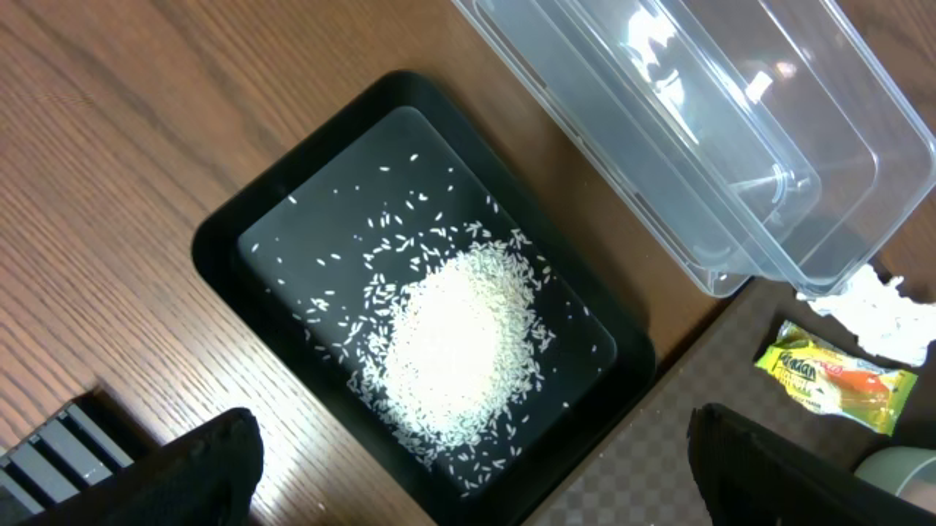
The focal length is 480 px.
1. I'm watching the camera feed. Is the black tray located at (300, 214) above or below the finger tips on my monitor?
above
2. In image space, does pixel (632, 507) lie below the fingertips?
yes
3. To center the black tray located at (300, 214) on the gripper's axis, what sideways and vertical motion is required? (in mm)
left 118 mm / down 41 mm
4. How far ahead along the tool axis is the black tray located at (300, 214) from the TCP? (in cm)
23.8 cm
